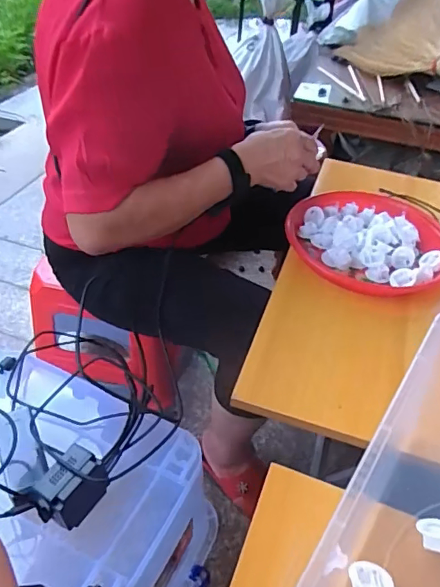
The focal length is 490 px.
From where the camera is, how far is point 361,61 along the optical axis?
118.5cm

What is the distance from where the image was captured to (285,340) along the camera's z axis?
57.7 centimetres

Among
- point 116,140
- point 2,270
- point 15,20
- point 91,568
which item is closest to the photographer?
point 116,140

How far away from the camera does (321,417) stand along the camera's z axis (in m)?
0.500

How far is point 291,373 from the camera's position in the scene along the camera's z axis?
0.540 m

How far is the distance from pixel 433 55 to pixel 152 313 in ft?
2.837

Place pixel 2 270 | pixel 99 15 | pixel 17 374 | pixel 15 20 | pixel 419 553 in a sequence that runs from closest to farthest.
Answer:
pixel 419 553 → pixel 99 15 → pixel 17 374 → pixel 2 270 → pixel 15 20

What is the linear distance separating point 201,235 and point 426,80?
2.464 ft

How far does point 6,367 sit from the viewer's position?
0.786 m

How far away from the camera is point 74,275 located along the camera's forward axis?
734mm

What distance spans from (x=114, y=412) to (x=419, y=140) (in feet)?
2.634

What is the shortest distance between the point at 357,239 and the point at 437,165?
1.481 ft

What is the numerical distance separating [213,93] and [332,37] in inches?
31.85

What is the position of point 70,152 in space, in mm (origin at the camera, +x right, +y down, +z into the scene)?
(-171, -161, 562)

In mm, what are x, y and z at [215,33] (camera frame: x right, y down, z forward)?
(-5, -346, 655)

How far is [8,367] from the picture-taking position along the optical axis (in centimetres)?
78.7

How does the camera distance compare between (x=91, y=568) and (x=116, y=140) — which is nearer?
(x=116, y=140)

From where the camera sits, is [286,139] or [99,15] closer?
[99,15]

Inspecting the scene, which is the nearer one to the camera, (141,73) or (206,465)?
(141,73)

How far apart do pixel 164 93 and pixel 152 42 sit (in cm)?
5.3

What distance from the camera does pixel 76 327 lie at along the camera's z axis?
878 mm

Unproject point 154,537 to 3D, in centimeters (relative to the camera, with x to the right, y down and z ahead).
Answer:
(-8.3, 31.2, 62.4)

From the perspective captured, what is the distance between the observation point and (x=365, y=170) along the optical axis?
0.906 meters
